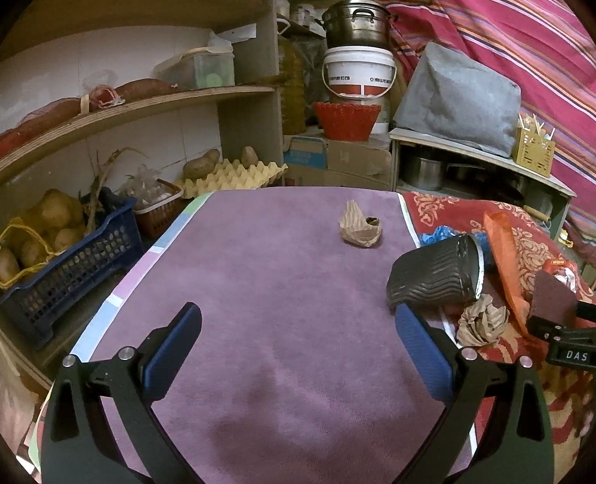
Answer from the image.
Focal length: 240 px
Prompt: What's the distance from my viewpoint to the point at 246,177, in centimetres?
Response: 67.2 centimetres

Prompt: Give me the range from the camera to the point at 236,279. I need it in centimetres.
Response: 24.6 centimetres

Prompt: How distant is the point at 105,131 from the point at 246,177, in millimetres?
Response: 441 millimetres

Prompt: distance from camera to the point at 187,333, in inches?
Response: 3.6 inches

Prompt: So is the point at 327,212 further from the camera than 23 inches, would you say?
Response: no

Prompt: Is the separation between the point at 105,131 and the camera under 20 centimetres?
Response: no

